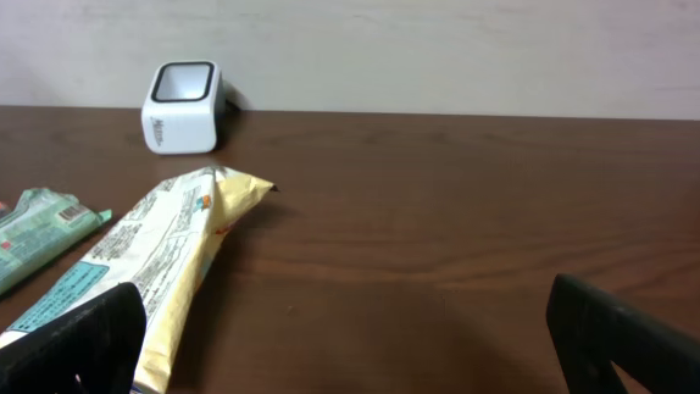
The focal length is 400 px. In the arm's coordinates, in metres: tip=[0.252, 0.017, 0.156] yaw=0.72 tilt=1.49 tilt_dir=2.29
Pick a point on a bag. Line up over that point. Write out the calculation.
Bag: at (148, 259)
Going straight down, the gripper lands: below the picture
Offset right in the picture ≈ -0.135 m
Offset up in the picture ≈ 0.141 m
Picture right, in the arm's axes = (cos(yaw), sin(yaw)) = (cos(0.72), sin(0.72)) = (0.752, 0.659)
Picture up, in the arm's axes = (-sin(yaw), cos(yaw)) = (-0.659, 0.752)
Move = offset right × picture right + offset up × picture up = -0.135 × (0.752, 0.659) + 0.141 × (-0.659, 0.752) = (-0.194, 0.017) m
Goal = tip + move = (0.252, 0.017) + (-0.194, 0.017) = (0.058, 0.034) m
Length of the move = √((-0.194)² + 0.017²) = 0.195 m
Lined up already (within 0.02 m)? 0.195 ≥ 0.02, so no
